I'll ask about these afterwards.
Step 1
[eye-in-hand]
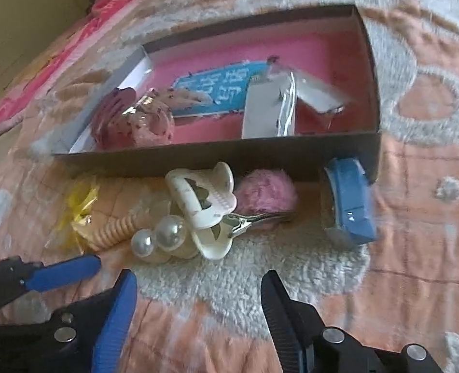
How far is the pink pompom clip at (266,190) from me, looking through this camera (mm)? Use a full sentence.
From the lens, the pink pompom clip at (266,190) is about 171 mm away.

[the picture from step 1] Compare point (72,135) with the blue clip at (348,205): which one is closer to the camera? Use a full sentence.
Between point (72,135) and the blue clip at (348,205), the one closer to the camera is the blue clip at (348,205).

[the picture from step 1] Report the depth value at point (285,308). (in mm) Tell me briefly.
Point (285,308) lies at roughly 87 mm from the camera.

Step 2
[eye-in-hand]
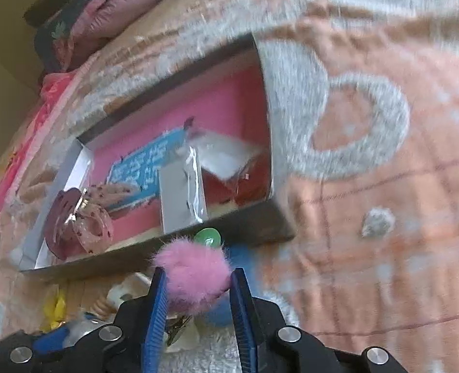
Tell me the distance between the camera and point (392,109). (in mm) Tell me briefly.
The z-distance from the camera to point (392,109) is 181 mm.

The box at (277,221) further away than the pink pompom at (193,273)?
yes

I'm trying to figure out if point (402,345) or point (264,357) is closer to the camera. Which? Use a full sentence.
Between point (264,357) and point (402,345), the nearer to the camera turns out to be point (264,357).

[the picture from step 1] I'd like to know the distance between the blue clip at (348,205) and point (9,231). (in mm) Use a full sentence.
The Euclidean distance from the blue clip at (348,205) to point (9,231) measures 379 mm.

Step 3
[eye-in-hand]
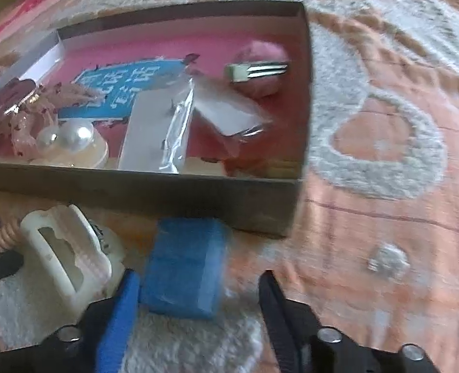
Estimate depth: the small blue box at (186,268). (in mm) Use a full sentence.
The camera depth at the small blue box at (186,268) is 115 mm.

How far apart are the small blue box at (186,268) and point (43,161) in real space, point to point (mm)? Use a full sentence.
Going straight from the small blue box at (186,268) to point (43,161) covers 109 mm.

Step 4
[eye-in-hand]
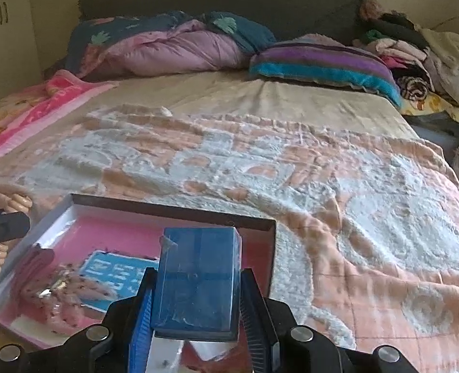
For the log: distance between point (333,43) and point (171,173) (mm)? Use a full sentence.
A string stretched from point (333,43) to point (171,173) would measure 1161 mm.

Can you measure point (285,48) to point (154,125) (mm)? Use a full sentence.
The direct distance between point (285,48) and point (154,125) works out to 739 mm.

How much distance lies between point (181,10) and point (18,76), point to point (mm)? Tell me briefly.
Going straight from point (181,10) to point (18,76) covers 1682 mm.

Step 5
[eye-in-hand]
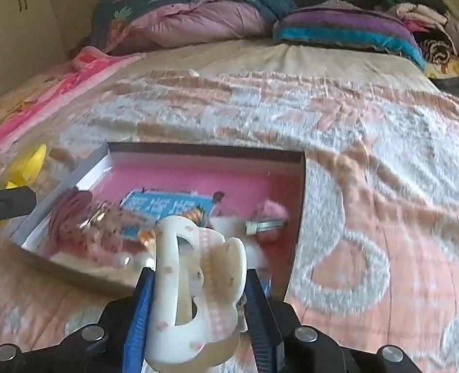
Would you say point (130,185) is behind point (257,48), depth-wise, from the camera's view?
no

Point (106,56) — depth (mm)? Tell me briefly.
The depth of point (106,56) is 1224 mm.

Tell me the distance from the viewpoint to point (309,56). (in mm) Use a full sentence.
Relative to the camera, point (309,56) sits at a depth of 934 mm.

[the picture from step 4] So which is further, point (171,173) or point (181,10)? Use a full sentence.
Between point (171,173) and point (181,10), the more distant from the lens is point (181,10).

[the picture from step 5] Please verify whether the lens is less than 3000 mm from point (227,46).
yes

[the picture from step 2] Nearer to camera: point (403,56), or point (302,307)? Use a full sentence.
Measured from the camera, the closer of point (403,56) and point (302,307) is point (302,307).

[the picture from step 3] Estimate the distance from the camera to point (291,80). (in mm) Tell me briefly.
Point (291,80) has a depth from the camera of 188 mm.

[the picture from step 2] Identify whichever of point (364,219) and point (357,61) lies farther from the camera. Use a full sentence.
Measured from the camera, the farther of point (364,219) and point (357,61) is point (357,61).

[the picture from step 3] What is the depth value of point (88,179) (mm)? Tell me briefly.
The range from the camera to point (88,179) is 129 mm.

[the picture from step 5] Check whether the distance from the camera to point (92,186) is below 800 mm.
yes

